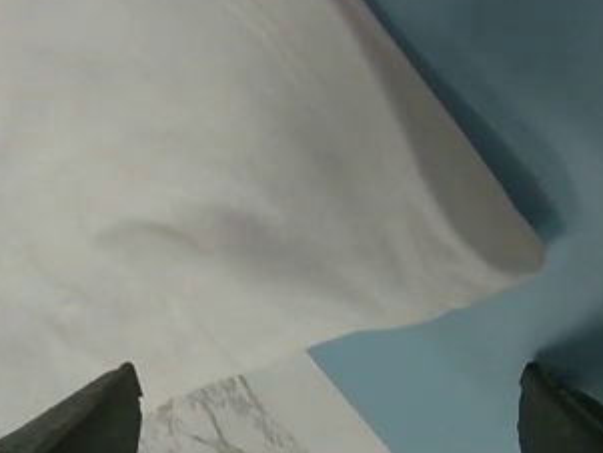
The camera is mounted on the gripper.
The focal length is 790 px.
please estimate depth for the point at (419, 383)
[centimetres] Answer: About 17.1 centimetres
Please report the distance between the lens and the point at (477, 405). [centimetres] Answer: About 16.2 centimetres
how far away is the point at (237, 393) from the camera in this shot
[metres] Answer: About 0.233 metres
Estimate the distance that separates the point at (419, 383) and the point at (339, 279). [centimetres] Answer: About 3.0 centimetres
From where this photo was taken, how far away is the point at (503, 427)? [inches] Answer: About 6.3 inches
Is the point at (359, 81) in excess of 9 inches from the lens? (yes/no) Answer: No
